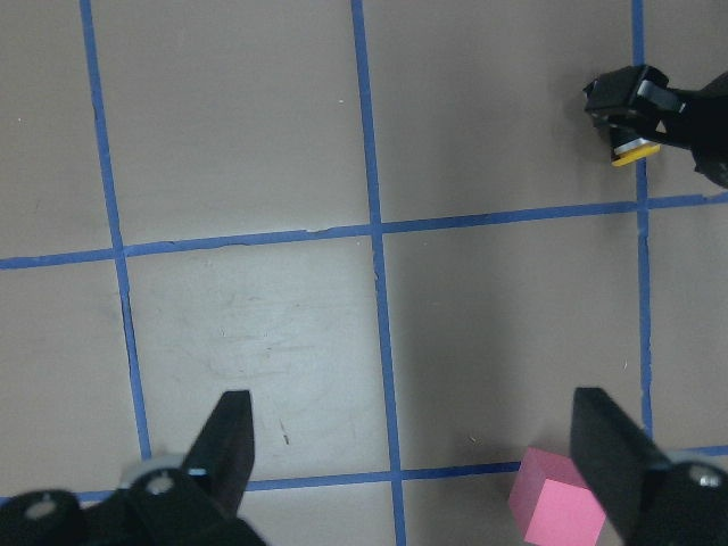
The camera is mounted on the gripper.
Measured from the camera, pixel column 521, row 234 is 48.1 cm away.
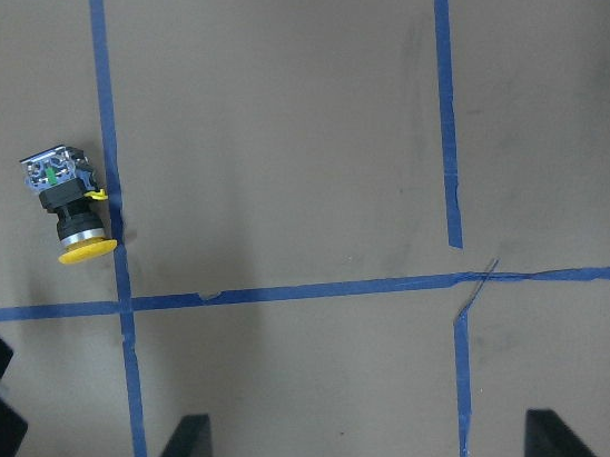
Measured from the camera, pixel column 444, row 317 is 37.3 cm away.
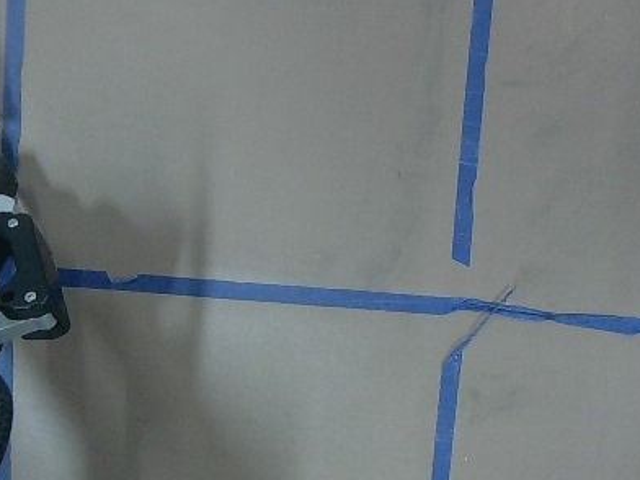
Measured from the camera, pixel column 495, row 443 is 40.4 cm away.
